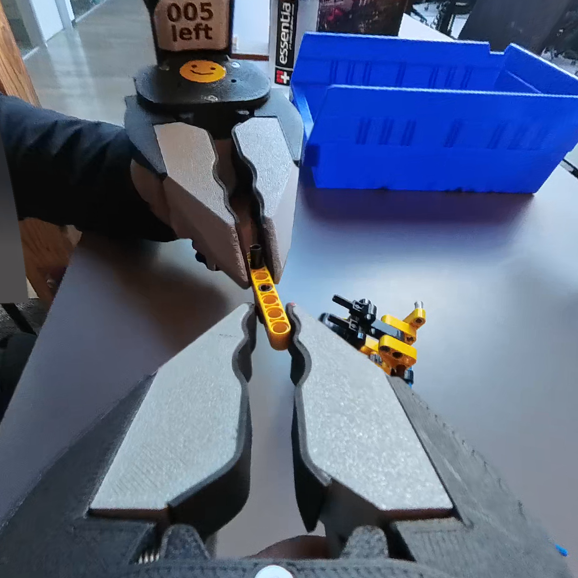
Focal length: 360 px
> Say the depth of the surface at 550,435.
I'd say 22.0cm.
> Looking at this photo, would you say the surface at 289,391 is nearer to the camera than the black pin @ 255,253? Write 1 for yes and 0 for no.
0
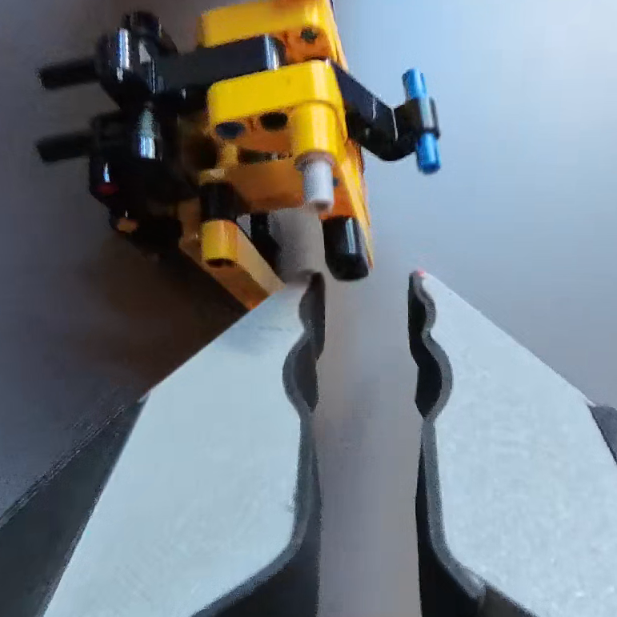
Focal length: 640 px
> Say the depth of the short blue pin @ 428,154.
I'd say 13.2cm.
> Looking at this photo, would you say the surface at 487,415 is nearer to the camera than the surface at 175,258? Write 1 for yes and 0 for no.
1
